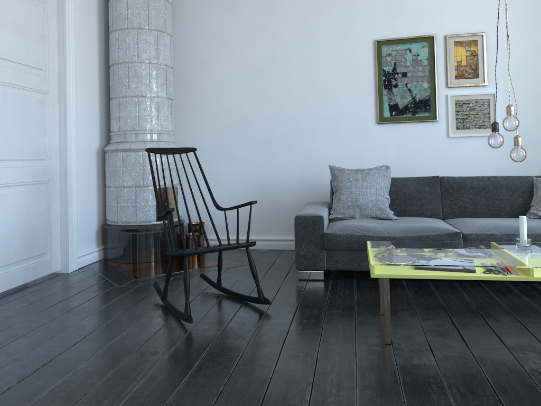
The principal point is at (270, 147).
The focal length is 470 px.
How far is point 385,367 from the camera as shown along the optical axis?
2.00 meters

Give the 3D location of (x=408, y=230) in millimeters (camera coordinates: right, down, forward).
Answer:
(1000, 598, 3366)

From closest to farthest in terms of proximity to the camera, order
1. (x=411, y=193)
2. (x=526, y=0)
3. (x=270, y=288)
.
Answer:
1. (x=270, y=288)
2. (x=411, y=193)
3. (x=526, y=0)

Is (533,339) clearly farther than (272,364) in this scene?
Yes

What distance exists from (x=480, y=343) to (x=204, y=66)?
140 inches

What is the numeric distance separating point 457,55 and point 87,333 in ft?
12.5

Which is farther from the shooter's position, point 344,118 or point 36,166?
point 344,118

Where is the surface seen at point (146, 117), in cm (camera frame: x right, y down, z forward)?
(-114, -28, 429)

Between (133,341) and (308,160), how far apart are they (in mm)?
2632

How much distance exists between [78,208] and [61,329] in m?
1.66

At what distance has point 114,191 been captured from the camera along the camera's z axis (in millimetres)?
4253

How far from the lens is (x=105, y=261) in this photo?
4.27 metres

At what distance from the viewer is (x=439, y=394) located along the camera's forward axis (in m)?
1.75

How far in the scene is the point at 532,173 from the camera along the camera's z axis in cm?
424

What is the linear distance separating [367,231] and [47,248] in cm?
252

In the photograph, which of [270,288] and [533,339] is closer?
[533,339]

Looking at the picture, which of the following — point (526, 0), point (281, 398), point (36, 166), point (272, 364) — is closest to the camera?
point (281, 398)

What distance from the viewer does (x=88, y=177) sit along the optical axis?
4220 millimetres

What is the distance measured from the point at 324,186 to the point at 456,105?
57.3 inches

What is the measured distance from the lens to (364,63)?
4520 mm

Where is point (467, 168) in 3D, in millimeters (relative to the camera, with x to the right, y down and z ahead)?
(1834, 194, 4335)

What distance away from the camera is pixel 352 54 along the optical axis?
454 centimetres

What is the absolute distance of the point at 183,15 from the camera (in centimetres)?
486
